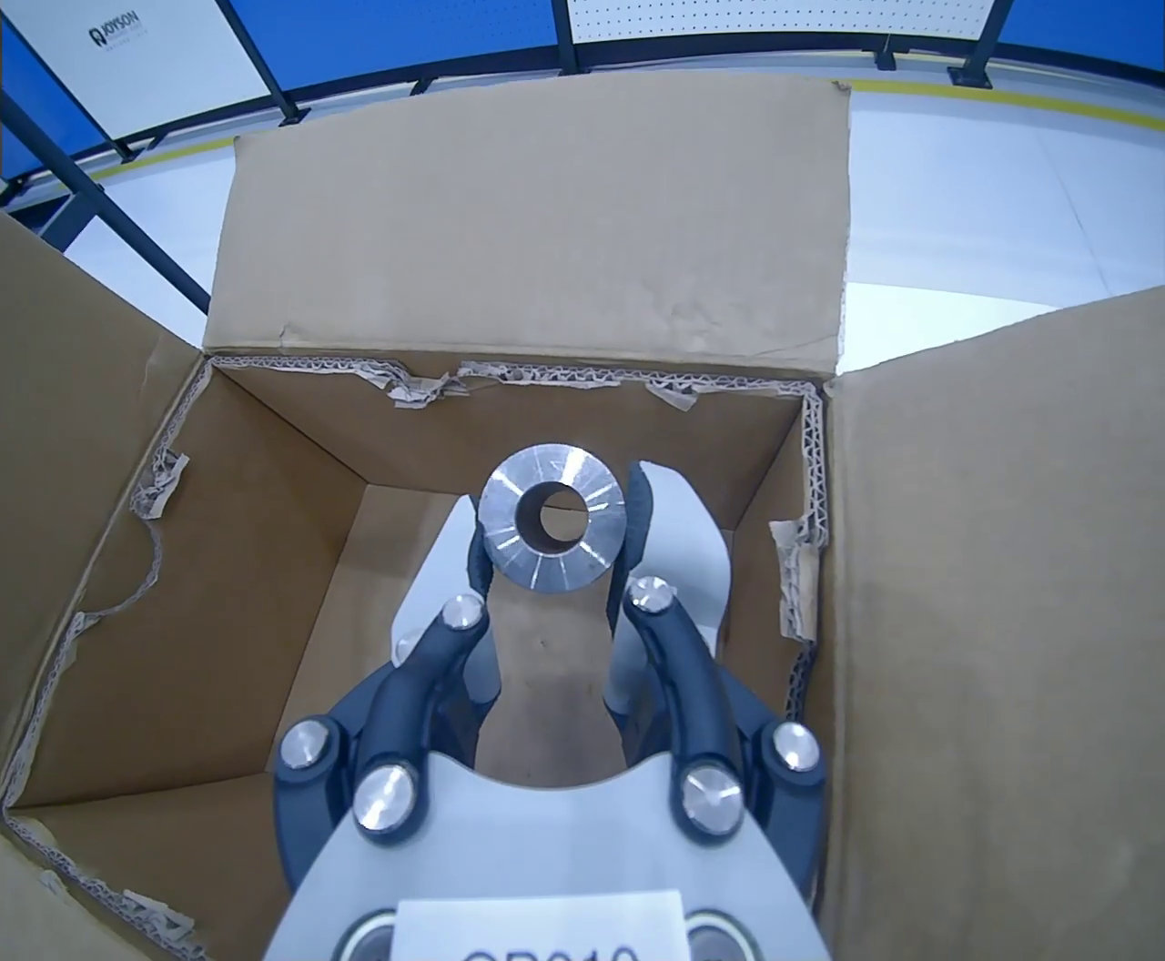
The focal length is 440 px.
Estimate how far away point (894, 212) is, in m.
1.242
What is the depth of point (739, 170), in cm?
17.9
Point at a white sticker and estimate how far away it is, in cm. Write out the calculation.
Location: (541, 920)
Endpoints: (395, 925), (687, 925)
Size in pixels = 687 - 395 = 292 px
Actual size ≈ 3.5 cm
Depth = focal length · actual size / size in pixels = 440 · 3.5 / 292 = 5.3 cm
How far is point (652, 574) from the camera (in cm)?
9.3
